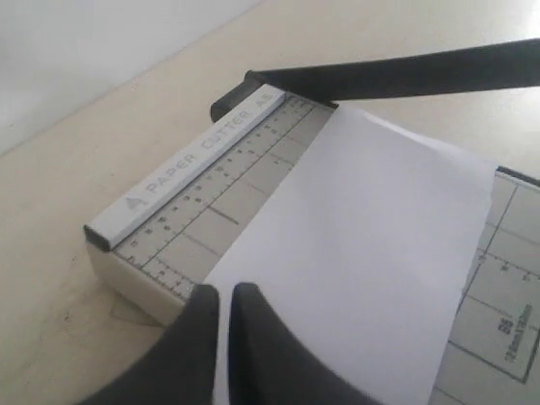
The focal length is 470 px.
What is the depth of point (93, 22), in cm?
36.3
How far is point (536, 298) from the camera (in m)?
0.217
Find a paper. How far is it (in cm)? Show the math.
Position in the image: (367, 279)
Edge pixels: (217, 262), (448, 337)
Apparent size = √((448 − 217)² + (337 − 262)²) = 243 px
True size ≈ 10.8 cm
Depth = focal length × true size ÷ apparent size = 470 × 10.8 ÷ 243 = 20.9 cm
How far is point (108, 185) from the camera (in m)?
0.325
